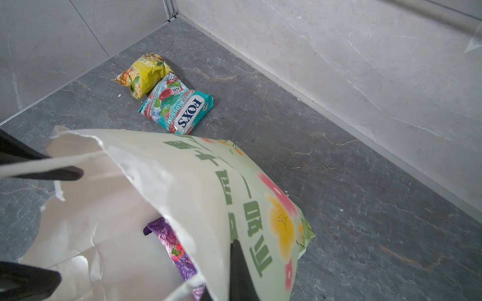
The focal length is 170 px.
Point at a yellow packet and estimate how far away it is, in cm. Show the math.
Pixel: (144, 74)
Edges: (128, 88), (163, 59)
Span in the image = sqrt((163 - 128)^2 + (88 - 59)^2) = 45 px
Real span: about 11.1 cm
Distance from the camera = focal length * real span / span in the image = 170 * 11.1 / 45 = 41.9 cm
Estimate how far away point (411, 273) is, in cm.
28.8
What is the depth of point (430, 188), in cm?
34.2
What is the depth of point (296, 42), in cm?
38.4
